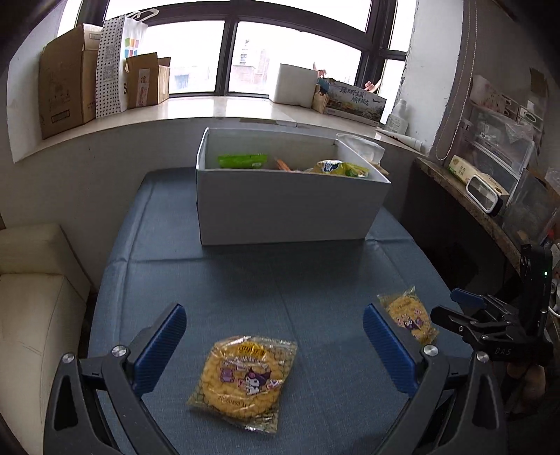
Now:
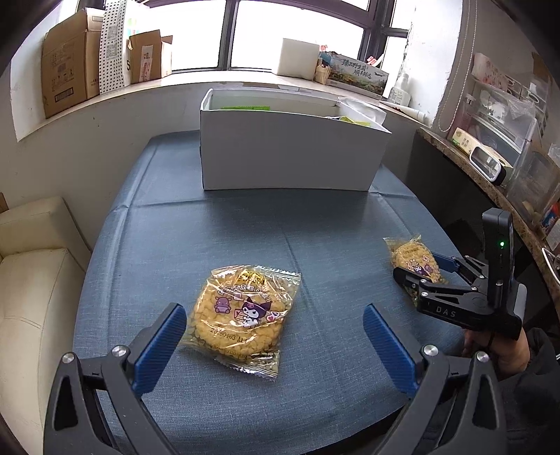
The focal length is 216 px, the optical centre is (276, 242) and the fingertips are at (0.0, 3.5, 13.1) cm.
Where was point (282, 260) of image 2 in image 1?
[280, 325]
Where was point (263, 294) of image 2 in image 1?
[263, 365]
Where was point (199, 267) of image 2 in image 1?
[202, 332]
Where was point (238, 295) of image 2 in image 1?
[241, 366]
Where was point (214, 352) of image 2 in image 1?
[221, 414]
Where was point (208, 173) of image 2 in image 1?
[206, 230]
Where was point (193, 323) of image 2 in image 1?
[201, 391]
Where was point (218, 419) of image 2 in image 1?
out of view
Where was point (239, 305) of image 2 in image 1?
[242, 374]
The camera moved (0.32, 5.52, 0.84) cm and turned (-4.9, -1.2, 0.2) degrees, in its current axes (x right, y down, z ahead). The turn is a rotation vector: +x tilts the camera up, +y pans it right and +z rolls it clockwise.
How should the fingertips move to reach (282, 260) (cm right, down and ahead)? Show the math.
Match in image 1: (280, 325)
Lens distortion: too large to triangulate
Depth ≈ 23.3 cm
Right of the camera = (x - centre x) × depth / focal length = (282 - 276) × 23.3 / 216 = 0.6 cm
Down from the camera = (y - centre y) × depth / focal length = (260 - 242) × 23.3 / 216 = 1.9 cm
From the fingertips = (right, down, depth) - fingertips = (0.6, 1.9, 23.3) - (0.0, 3.5, 13.1) = (0.6, -1.6, 10.2) cm
Between the fingers? no
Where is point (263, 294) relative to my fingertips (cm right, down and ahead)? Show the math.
Match in image 1: (263, 365)
Lens distortion: too large to triangulate
Depth ≈ 18.0 cm
Right of the camera = (x - centre x) × depth / focal length = (263 - 276) × 18.0 / 216 = -1.1 cm
Down from the camera = (y - centre y) × depth / focal length = (294 - 242) × 18.0 / 216 = 4.3 cm
From the fingertips = (right, down, depth) - fingertips = (-1.1, 4.3, 18.0) - (0.0, 3.5, 13.1) = (-1.1, 0.8, 4.9) cm
Between the fingers? no
